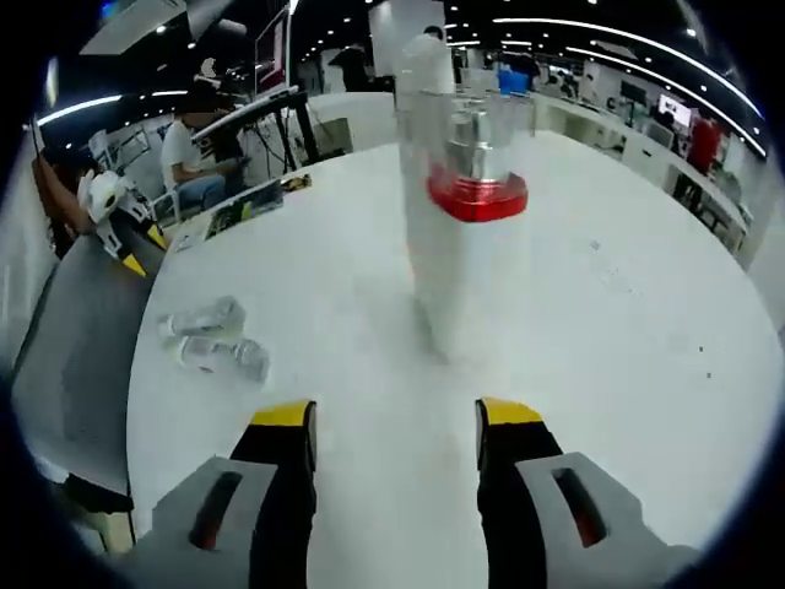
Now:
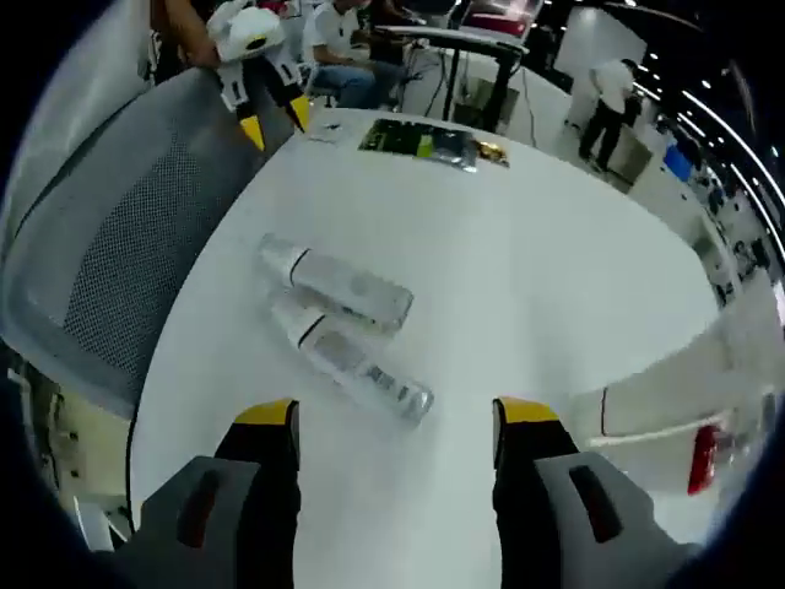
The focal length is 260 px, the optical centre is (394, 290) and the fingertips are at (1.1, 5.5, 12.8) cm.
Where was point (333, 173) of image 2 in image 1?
[193, 265]
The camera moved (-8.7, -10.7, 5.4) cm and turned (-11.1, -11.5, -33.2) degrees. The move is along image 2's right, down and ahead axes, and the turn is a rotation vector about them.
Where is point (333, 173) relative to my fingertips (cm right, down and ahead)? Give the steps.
Match in image 1: (193, 265)
Lens distortion: too large to triangulate
Depth ≈ 27.3 cm
Right of the camera ≈ -7.2 cm
Down from the camera ≈ -13.5 cm
From the fingertips = (right, down, depth) - fingertips = (-7.2, -13.5, 27.3) - (1.1, 5.5, 12.8) = (-8.3, -19.0, 14.5) cm
Between the fingers? no
